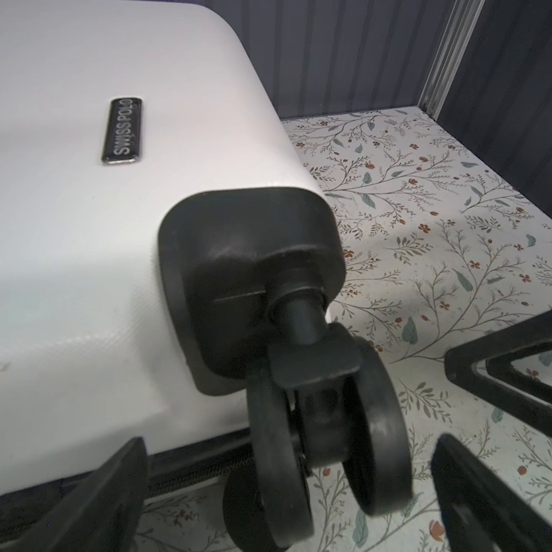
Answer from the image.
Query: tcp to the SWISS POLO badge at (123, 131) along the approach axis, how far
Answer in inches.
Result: 3.5 inches
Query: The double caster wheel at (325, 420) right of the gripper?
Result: yes
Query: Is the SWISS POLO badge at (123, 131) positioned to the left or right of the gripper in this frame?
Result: left
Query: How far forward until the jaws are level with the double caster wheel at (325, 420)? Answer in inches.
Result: 0.4 inches
